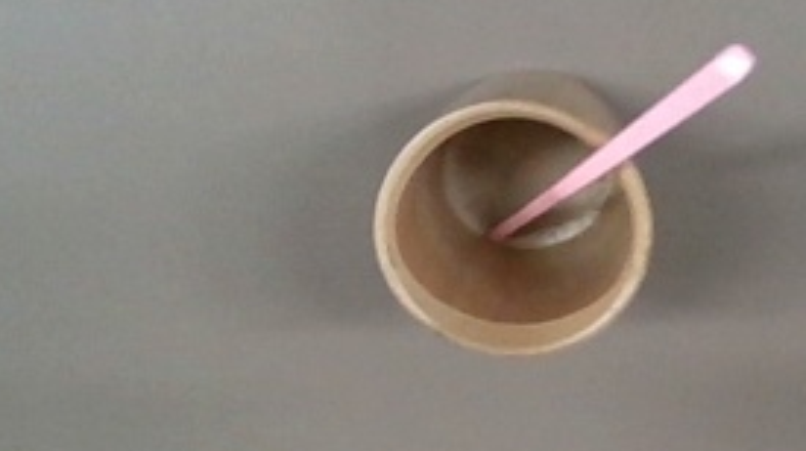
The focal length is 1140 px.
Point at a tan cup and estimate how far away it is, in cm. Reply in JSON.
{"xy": [537, 291], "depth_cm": 40.8}
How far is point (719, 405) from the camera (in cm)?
48.9
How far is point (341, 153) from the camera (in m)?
0.469
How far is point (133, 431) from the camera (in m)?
0.504
